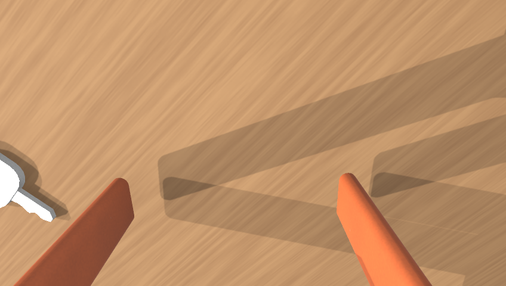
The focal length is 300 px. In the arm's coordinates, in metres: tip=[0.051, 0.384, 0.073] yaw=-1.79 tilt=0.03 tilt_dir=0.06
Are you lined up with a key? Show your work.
Key: at (16, 192)
Going straight down, the gripper lands at: (235, 188)
Gap right in the image ≈ -0.099 m
Gap up in the image ≈ 0.002 m
Image right, in the arm's axes = (cos(yaw), sin(yaw)) = (cos(-1.79), sin(-1.79)) = (-0.217, -0.976)
Image up, in the arm's axes = (-sin(yaw), cos(yaw)) = (0.976, -0.217)
Move = gap right × image right + gap up × image up = -0.099 × (-0.217, -0.976) + 0.002 × (0.976, -0.217) = (0.023, 0.096) m
New position = tip + move = (0.051, 0.384) + (0.023, 0.096) = (0.074, 0.480) m
Length of the move = √(0.023² + 0.096²) = 0.099 m
Lined up (within 0.02 m)? 0.099 ≥ 0.02, so no
